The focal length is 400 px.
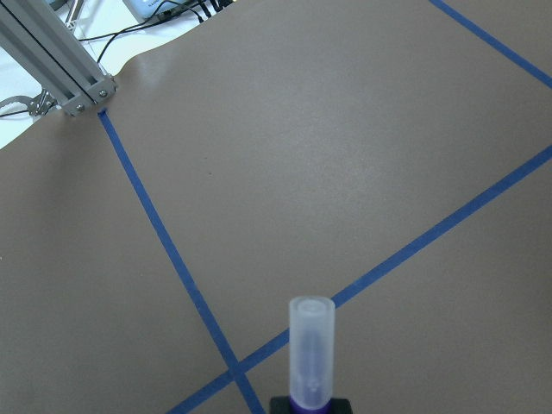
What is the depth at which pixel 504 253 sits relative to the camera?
12.90 inches

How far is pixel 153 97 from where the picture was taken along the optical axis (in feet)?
1.608

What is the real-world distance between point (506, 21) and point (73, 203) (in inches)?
20.22

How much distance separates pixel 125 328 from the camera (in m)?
0.372

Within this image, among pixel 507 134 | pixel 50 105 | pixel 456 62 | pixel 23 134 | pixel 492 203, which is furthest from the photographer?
pixel 50 105

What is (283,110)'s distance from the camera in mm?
438

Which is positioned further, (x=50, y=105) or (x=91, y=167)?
(x=50, y=105)

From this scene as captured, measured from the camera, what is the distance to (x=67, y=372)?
36.6 centimetres

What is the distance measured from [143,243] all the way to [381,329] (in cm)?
24.4

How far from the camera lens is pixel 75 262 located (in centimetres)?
41.5

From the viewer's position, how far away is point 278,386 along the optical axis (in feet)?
1.058

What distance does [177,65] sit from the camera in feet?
1.657

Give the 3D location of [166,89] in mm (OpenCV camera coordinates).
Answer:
(-136, -144, 491)

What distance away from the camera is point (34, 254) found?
16.95 inches

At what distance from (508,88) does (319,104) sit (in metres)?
0.186

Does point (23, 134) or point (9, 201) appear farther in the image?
point (23, 134)

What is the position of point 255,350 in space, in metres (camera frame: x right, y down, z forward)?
(-0.017, 0.123, 0.338)

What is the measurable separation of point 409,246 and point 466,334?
3.21 inches

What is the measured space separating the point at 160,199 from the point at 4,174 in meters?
0.225

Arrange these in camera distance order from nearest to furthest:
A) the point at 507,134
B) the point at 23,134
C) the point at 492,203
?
the point at 492,203 → the point at 507,134 → the point at 23,134

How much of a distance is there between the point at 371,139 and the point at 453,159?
0.259ft

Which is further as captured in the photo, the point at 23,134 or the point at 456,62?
the point at 23,134

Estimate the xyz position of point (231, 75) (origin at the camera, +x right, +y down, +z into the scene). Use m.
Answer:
(-0.054, -0.156, 0.478)
